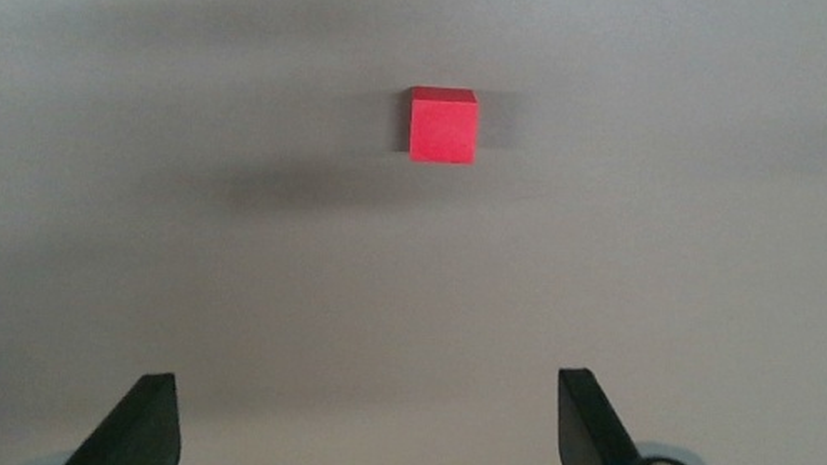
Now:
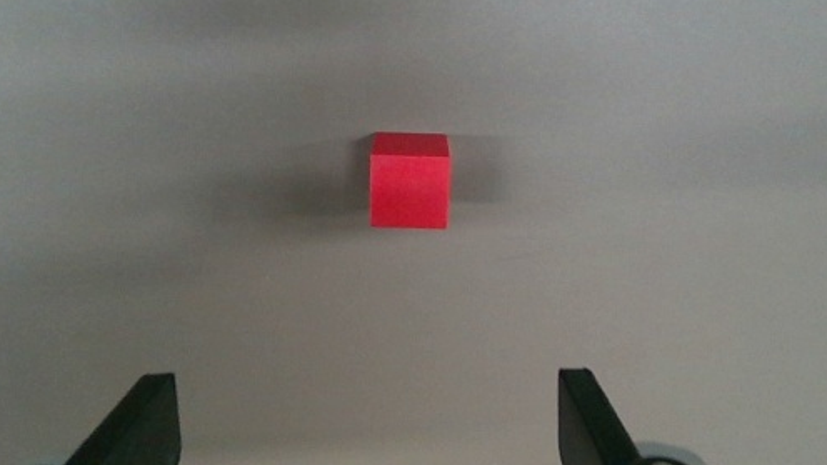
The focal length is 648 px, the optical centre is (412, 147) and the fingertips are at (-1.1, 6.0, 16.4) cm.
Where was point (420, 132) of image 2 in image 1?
[450, 87]
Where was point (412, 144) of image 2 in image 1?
[445, 95]
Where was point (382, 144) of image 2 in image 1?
[420, 94]
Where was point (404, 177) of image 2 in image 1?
[439, 119]
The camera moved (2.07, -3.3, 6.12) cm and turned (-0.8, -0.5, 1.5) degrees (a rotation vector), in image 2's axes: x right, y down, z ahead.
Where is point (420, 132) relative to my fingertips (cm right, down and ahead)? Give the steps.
In image 1: (450, 87)
Lens distortion: small
With the camera's turn undone = (450, 87) rotated by (0.8, 0.5, -1.5) degrees = (454, 77)
Disparity in y = 77 - 132 = -55 px
Pixels from centre = 77 - 147 = -70 px
Depth = (focal length · move down - pixels from centre · move ahead) / disparity = (648 · (-3.3) - (-70) · 6.12) / (-55) = (-2138.4 - (-428.4)) / (-55) = -1710 / (-55) = 31.1 cm
Right of the camera = (x - centre x) · depth / focal length = (420 - 412) · 31.1 / 648 = 0.4 cm
Down from the camera = (y - centre y) · depth / focal length = (132 - 147) · 31.1 / 648 = -0.7 cm
From the fingertips = (right, down, depth) - fingertips = (0.4, -0.7, 31.1) - (-1.1, 6.0, 16.4) = (1.5, -6.7, 14.7) cm
Between the fingers? no
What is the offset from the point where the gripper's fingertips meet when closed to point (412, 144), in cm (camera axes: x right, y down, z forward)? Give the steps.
In image 1: (445, 95)
Lens distortion: small
With the camera's turn undone = (445, 95) rotated by (0.8, 0.5, -1.5) degrees = (449, 85)
Disparity in y = 85 - 144 = -59 px
Pixels from centre = 85 - 147 = -62 px
Depth = (focal length · move down - pixels from centre · move ahead) / disparity = (648 · (-3.3) - (-62) · 6.12) / (-59) = (-2138.4 - (-379.44)) / (-59) = -1758.96 / (-59) = 29.8 cm
Right of the camera = (x - centre x) · depth / focal length = (412 - 412) · 29.8 / 648 = 0.0 cm
Down from the camera = (y - centre y) · depth / focal length = (144 - 147) · 29.8 / 648 = -0.1 cm
From the fingertips = (right, down, depth) - fingertips = (0.0, -0.1, 29.8) - (-1.1, 6.0, 16.4) = (1.1, -6.1, 13.4) cm
Between the fingers? no
